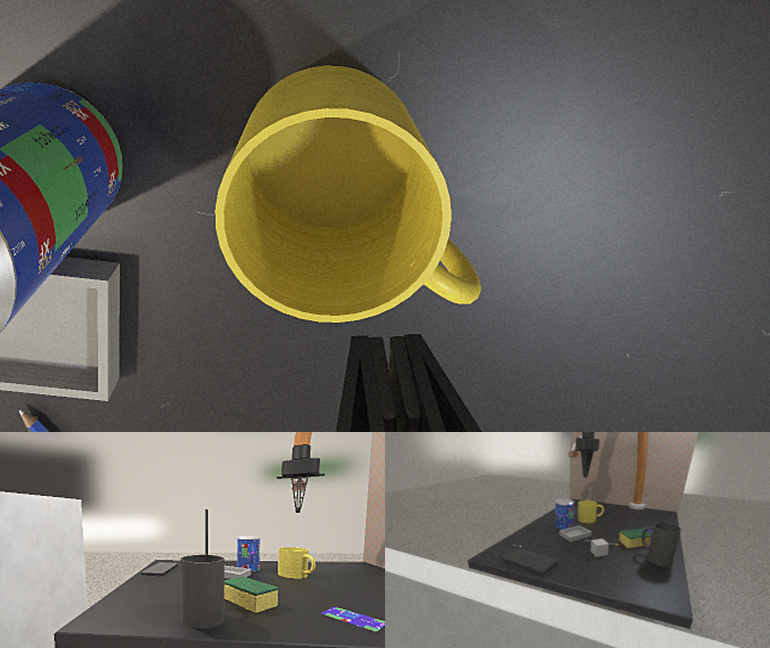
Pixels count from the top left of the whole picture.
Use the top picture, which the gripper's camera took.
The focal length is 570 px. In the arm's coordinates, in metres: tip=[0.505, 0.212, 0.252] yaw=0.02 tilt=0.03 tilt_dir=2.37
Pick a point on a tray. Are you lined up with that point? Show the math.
Tray: pixel (52, 338)
Going straight down, the gripper lands at: (343, 101)
Error right in the image ≈ -0.158 m
Error up in the image ≈ -0.129 m
Image right, in the arm's axes = (cos(yaw), sin(yaw)) = (cos(0.02), sin(0.02)) = (1.000, 0.020)
Image up, in the arm's axes = (-sin(yaw), cos(yaw)) = (-0.020, 1.000)
Move = error right × image right + error up × image up = -0.158 × (1.000, 0.020) + (-0.129) × (-0.020, 1.000) = (-0.155, -0.132) m
New position = tip + move = (0.505, 0.212) + (-0.155, -0.132) = (0.350, 0.080) m
Length of the move = √((-0.155)² + (-0.132)²) = 0.204 m
Lined up (within 0.02 m)? 0.204 ≥ 0.02, so no
